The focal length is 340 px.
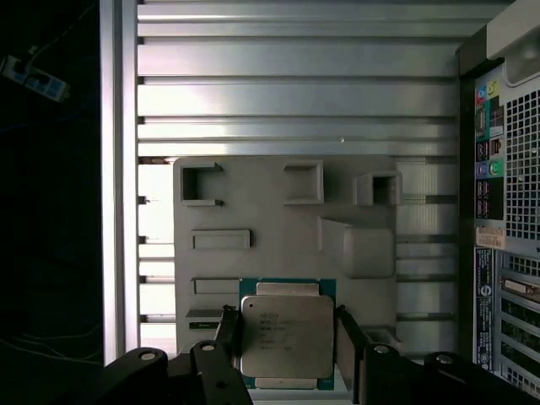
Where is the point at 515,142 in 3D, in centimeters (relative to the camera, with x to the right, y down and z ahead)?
(19.9, -5.4, 26.6)

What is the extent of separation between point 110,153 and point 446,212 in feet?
1.12

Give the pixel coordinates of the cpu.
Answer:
(286, 337)

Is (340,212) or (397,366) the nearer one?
(397,366)

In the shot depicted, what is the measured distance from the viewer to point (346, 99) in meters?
0.33

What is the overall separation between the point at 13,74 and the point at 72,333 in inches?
36.41

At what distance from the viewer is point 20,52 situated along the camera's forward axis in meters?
1.15

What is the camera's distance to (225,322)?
0.14 m

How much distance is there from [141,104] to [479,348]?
0.41 m

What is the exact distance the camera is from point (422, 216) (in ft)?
1.09

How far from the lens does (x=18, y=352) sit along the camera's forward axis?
1173 millimetres

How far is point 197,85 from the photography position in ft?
1.08

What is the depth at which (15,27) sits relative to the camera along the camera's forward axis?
1145 millimetres

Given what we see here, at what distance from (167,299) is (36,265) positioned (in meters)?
1.09

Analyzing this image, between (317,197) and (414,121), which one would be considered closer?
(317,197)

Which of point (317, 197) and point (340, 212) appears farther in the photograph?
point (340, 212)

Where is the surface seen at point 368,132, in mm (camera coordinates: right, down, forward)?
(99, -76, 331)

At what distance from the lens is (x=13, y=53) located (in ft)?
3.76

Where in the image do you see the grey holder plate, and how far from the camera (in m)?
[270, 229], 0.325 m
